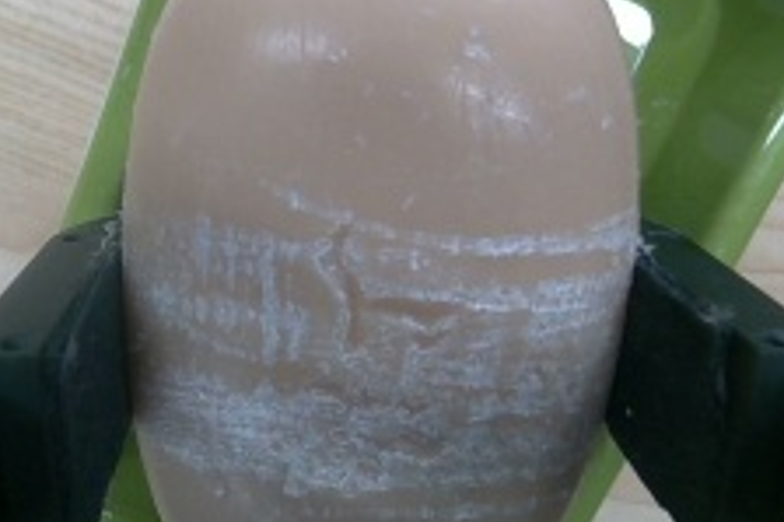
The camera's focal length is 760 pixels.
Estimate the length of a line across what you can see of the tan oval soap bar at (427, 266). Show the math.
Actual size ~ 5.4 cm
Edge pixels: (127, 266), (628, 266)
Size in pixels = 628 - 127 = 501 px
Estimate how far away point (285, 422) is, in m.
0.078
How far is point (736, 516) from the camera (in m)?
0.073
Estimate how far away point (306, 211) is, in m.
0.071
